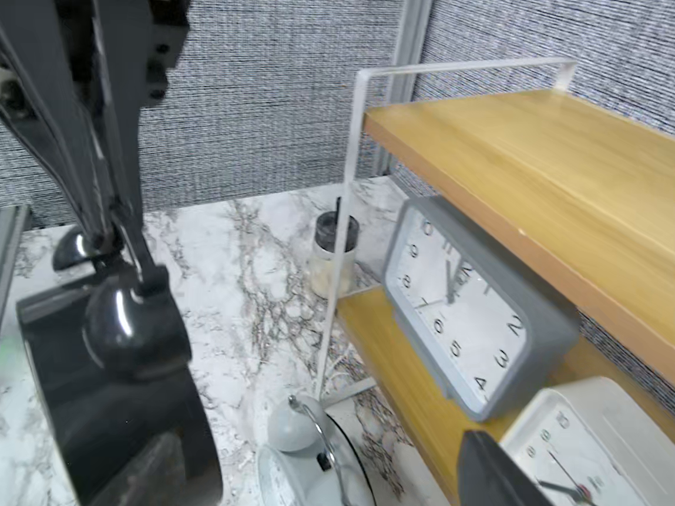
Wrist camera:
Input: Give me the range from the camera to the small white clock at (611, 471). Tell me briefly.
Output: About 19.3 centimetres.
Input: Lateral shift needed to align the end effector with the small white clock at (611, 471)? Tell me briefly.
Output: 14.1 centimetres right or so.
